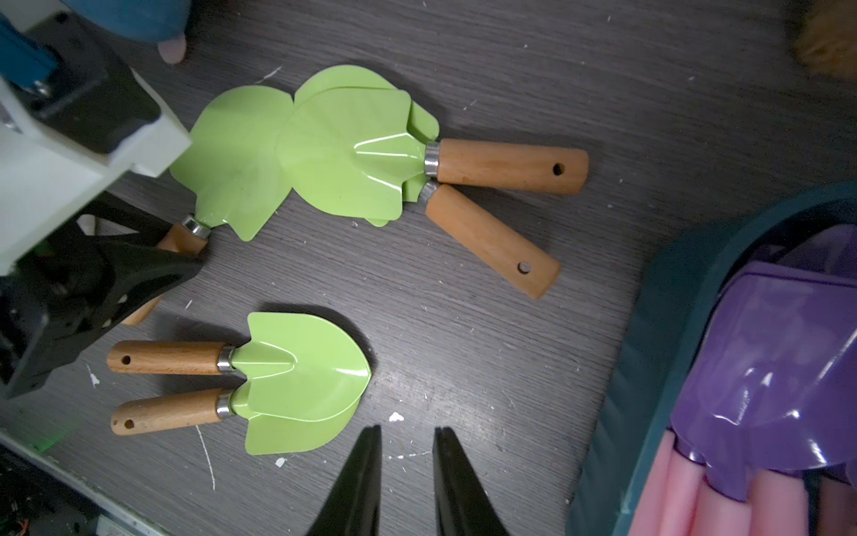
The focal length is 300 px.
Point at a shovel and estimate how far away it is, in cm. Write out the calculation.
Location: (301, 362)
Edge pixels: (156, 341), (368, 379)
Span in pixels = sqrt((368 - 156)^2 + (379 - 341)^2) = 215 px
True span ≈ 16.3 cm
Distance = focal length * true span / span in pixels = 300 * 16.3 / 215 = 22.7 cm
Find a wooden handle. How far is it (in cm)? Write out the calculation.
Location: (504, 250)
Edge pixels: (430, 197), (551, 284)
Span in pixels = sqrt((551 - 430)^2 + (284 - 197)^2) = 149 px
True span ≈ 7.8 cm
Distance = focal length * true span / span in pixels = 300 * 7.8 / 149 = 15.7 cm
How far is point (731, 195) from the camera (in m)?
0.16
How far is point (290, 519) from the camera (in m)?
0.24
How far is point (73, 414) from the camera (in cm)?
28.0
